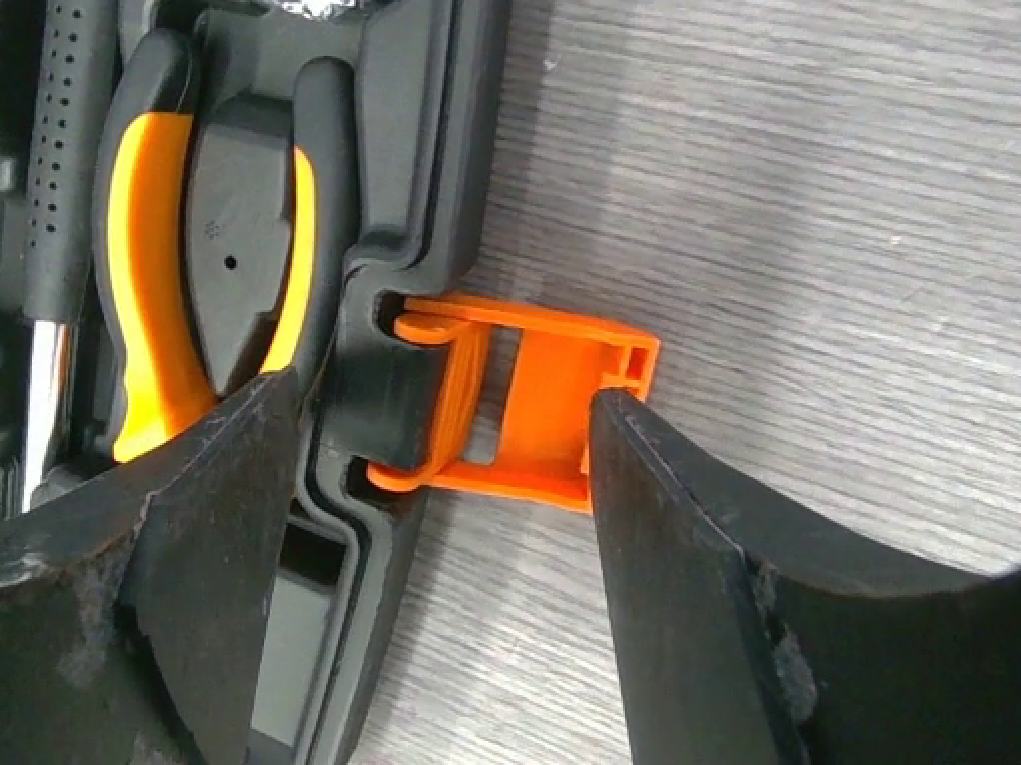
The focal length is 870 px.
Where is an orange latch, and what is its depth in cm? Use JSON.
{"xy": [585, 355], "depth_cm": 16.7}
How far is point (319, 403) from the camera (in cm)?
16.1
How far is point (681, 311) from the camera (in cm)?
16.5
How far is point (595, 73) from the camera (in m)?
0.16
